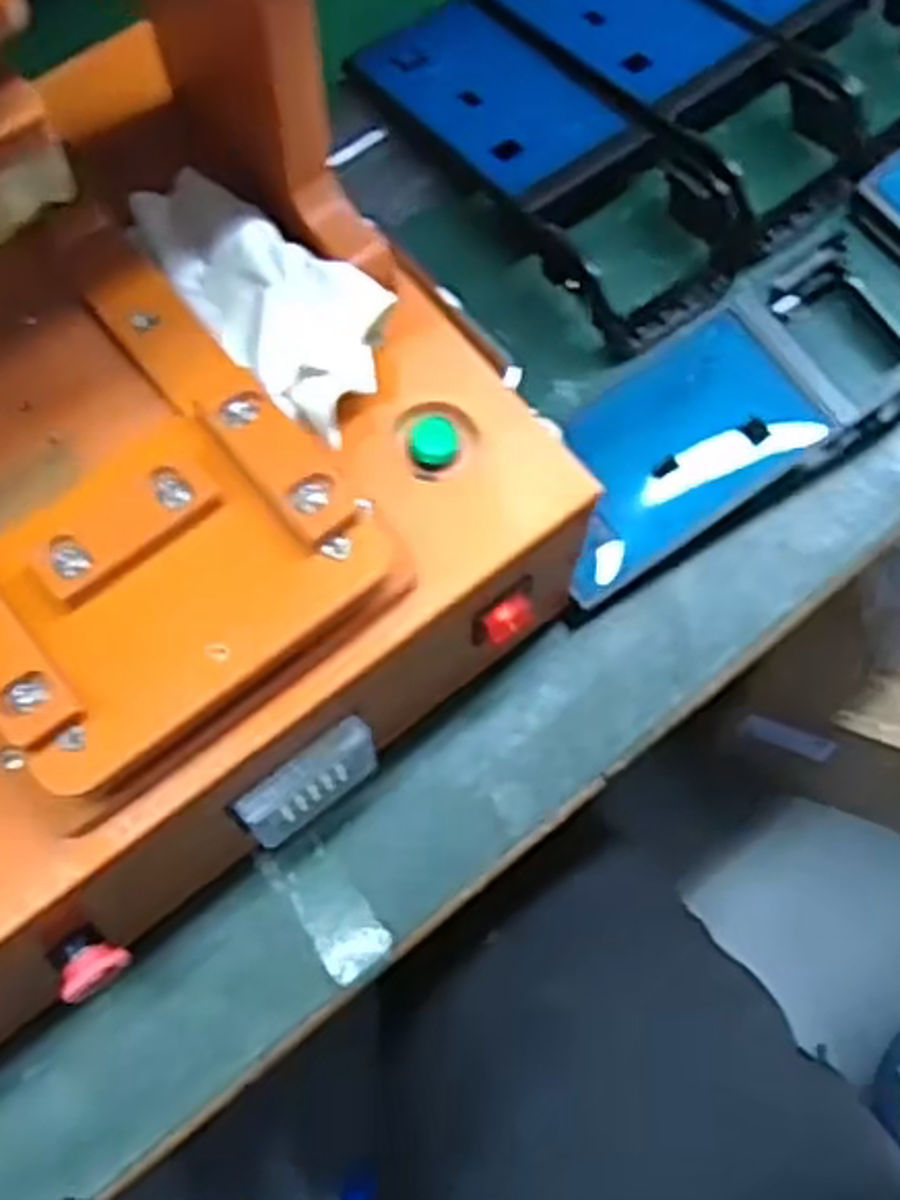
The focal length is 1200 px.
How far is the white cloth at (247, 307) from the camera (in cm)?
40.2
